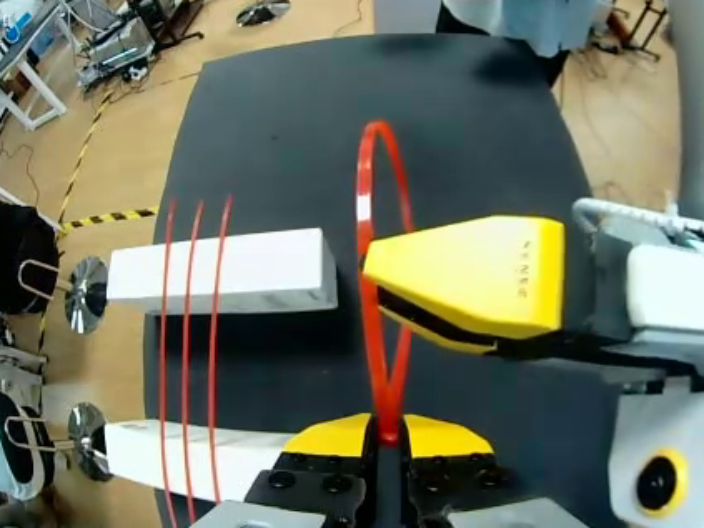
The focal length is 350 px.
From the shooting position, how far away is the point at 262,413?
0.41 metres

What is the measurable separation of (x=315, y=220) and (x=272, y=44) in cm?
184.1

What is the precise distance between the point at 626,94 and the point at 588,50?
1.343 ft

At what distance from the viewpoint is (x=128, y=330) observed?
131.5 centimetres

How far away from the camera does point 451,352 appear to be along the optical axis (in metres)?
0.41

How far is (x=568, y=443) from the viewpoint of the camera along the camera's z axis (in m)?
0.35

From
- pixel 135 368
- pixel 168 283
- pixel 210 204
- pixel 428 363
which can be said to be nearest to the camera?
pixel 168 283

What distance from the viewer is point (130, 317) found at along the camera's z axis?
1334 mm

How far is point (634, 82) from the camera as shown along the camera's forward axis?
4.856 ft

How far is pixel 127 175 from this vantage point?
1.58 meters

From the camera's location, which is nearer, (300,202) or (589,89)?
(300,202)

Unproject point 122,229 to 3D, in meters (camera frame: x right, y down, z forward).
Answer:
(-1.147, -0.170, 1.478)

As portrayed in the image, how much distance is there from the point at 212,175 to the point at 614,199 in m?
1.59

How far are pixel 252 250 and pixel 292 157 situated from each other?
222 millimetres

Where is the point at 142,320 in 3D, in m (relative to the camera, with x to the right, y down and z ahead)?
(-0.913, 0.239, 1.320)

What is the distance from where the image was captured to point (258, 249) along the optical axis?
0.35m

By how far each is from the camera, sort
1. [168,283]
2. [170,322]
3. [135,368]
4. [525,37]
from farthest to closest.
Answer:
1. [135,368]
2. [525,37]
3. [170,322]
4. [168,283]

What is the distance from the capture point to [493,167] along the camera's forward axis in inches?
18.96

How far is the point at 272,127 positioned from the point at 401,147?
0.713ft

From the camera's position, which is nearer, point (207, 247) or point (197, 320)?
point (207, 247)

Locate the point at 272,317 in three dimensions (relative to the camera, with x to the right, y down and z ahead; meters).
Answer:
(-0.104, 0.068, 0.445)

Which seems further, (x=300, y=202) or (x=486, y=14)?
(x=486, y=14)

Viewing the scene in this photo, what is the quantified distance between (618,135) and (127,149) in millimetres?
2678
